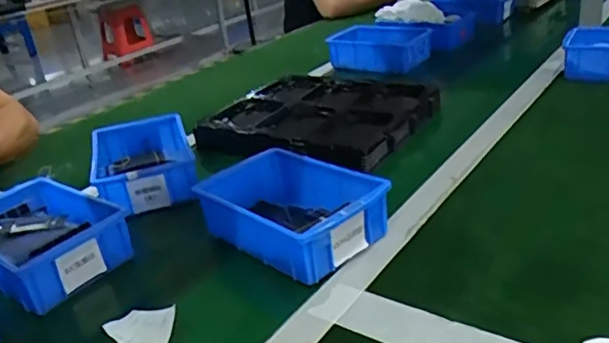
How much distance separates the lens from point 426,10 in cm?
132.5

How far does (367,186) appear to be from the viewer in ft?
1.994

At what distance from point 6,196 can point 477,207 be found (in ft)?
1.874

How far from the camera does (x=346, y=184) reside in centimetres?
63.5

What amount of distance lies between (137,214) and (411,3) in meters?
0.889

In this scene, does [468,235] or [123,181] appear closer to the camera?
[468,235]

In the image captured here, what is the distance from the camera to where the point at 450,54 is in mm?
1285

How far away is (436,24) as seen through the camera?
4.227 ft

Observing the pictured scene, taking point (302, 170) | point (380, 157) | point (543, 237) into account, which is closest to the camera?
point (543, 237)

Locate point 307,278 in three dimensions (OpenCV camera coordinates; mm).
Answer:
(3, 104, 547)

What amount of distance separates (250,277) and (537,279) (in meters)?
0.327

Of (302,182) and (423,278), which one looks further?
(302,182)

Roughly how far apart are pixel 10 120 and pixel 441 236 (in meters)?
0.812

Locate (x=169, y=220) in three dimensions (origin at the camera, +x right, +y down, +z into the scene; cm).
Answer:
(-18.0, 6.6, 75.0)

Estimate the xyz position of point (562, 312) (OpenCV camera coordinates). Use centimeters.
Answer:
(22.3, 12.2, 48.6)

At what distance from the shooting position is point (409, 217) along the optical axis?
0.644 metres

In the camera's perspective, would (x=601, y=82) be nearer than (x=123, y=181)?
No

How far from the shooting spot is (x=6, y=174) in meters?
1.189

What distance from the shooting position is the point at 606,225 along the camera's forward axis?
1.912 feet

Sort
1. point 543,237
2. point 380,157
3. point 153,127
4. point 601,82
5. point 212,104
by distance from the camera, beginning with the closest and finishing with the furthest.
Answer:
point 543,237 < point 380,157 < point 153,127 < point 601,82 < point 212,104

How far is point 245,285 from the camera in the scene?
26.87 inches

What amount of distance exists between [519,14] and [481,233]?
1274 millimetres

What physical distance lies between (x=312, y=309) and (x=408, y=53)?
0.813 m
